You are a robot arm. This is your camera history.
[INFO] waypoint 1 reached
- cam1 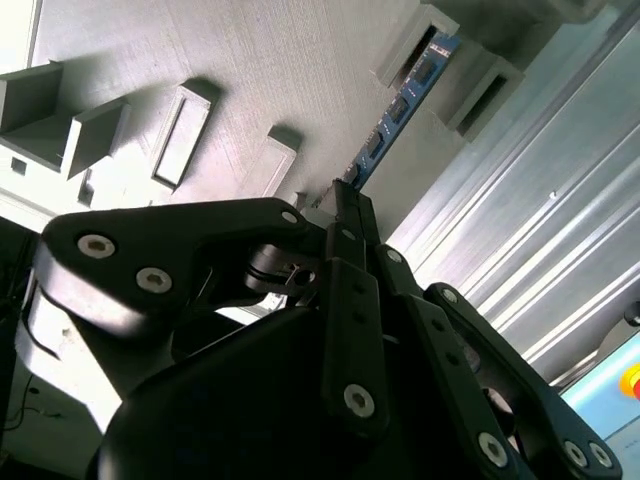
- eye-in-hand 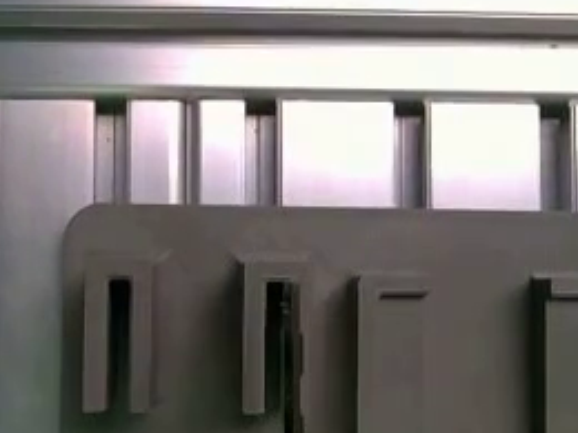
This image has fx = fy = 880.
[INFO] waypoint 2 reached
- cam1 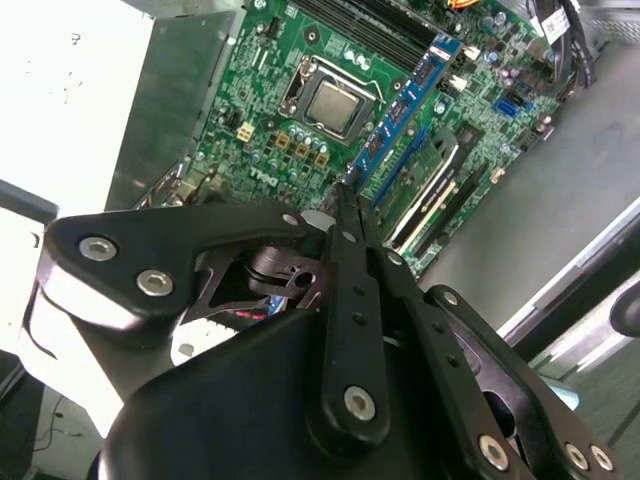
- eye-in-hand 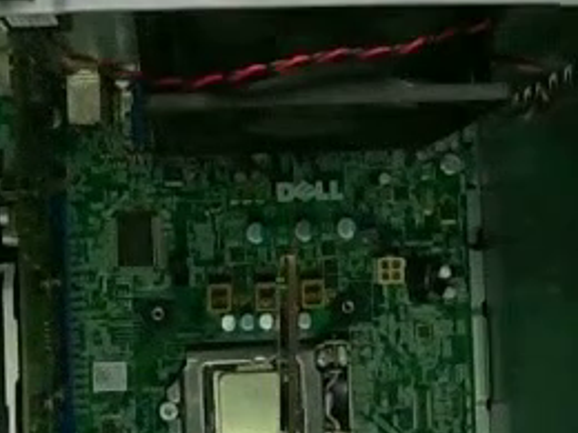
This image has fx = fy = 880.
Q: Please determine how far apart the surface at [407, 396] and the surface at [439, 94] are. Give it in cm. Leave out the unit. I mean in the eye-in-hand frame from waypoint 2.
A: 17
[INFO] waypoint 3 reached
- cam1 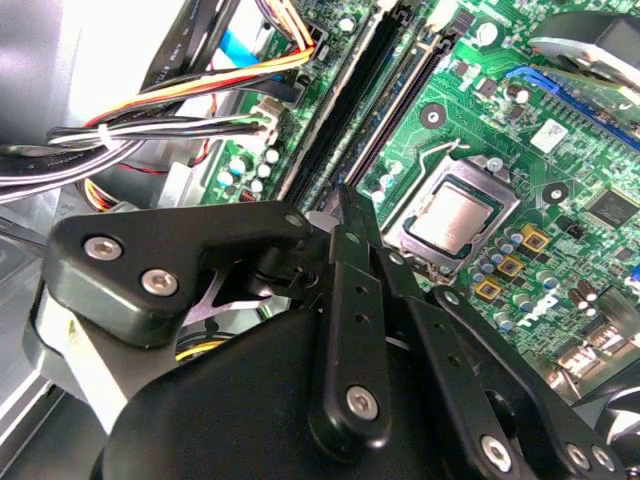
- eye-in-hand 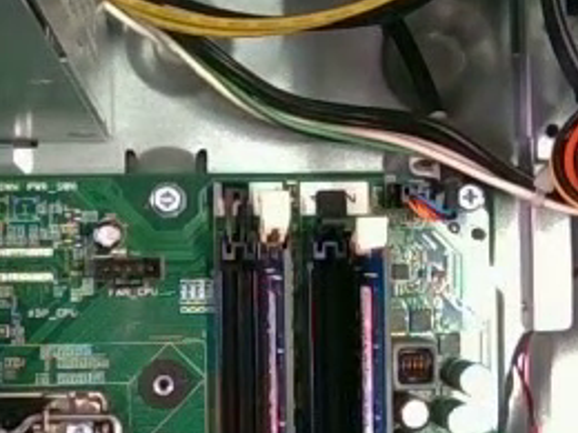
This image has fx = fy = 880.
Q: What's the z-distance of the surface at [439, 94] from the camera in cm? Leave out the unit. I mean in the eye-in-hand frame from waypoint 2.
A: 21
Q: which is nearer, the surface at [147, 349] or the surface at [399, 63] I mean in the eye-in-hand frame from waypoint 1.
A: surface at [147, 349]
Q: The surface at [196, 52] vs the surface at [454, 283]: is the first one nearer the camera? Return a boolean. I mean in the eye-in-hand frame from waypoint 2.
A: true
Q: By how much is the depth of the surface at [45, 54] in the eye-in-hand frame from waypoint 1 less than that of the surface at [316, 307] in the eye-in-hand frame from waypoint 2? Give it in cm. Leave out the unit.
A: 12
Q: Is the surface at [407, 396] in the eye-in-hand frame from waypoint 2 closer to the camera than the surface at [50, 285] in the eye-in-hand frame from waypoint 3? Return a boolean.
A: false
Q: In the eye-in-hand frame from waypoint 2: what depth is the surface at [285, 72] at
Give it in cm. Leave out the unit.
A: 21
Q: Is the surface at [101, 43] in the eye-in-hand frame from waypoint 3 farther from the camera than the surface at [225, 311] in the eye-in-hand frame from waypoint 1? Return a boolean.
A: false
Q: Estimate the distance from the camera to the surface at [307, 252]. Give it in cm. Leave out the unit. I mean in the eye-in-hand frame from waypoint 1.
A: 22
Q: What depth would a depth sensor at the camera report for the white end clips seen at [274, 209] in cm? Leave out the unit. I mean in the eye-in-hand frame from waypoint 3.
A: 20
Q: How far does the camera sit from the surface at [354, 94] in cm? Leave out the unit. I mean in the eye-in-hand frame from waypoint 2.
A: 21
